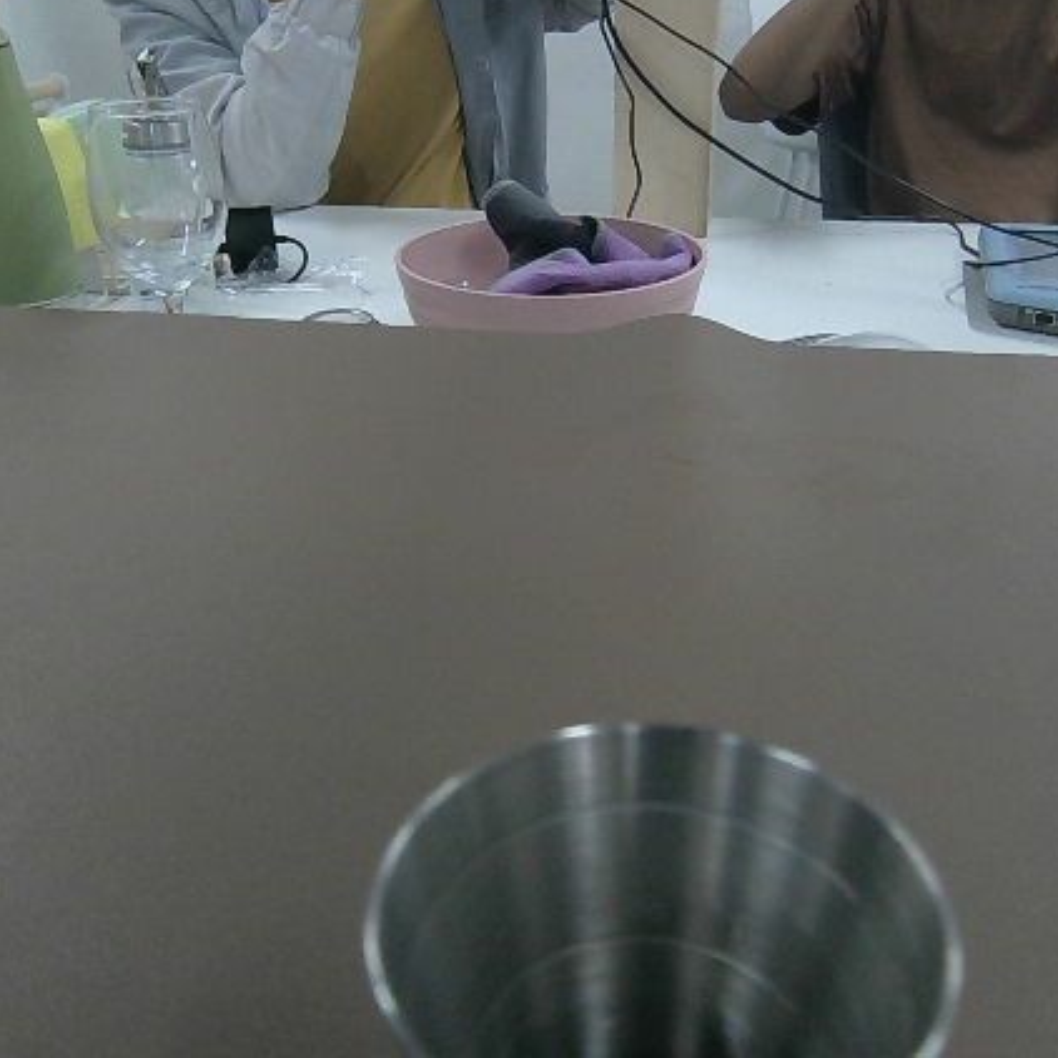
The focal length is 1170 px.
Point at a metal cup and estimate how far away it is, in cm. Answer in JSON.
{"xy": [620, 888], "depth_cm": 11.9}
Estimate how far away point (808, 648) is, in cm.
32.9
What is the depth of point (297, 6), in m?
1.131
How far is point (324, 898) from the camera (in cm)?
24.7
